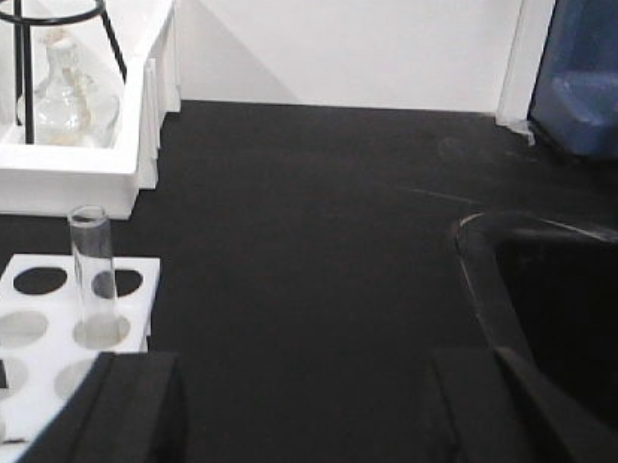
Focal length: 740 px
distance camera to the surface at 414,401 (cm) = 42.2
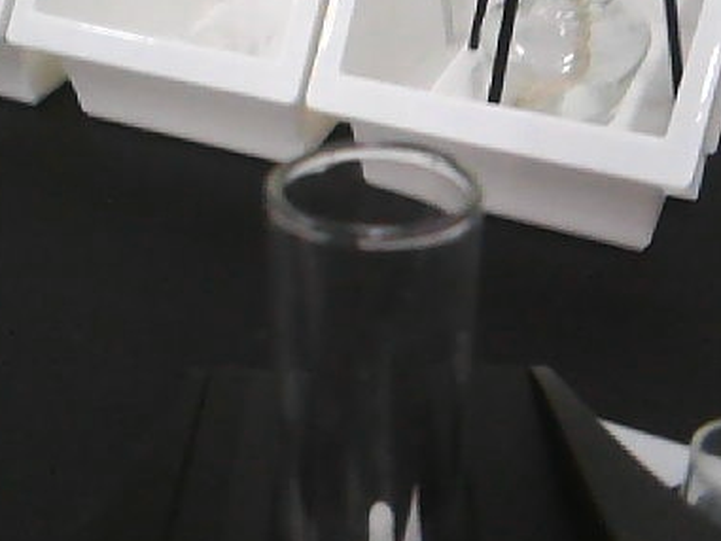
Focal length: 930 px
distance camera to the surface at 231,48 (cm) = 52.3
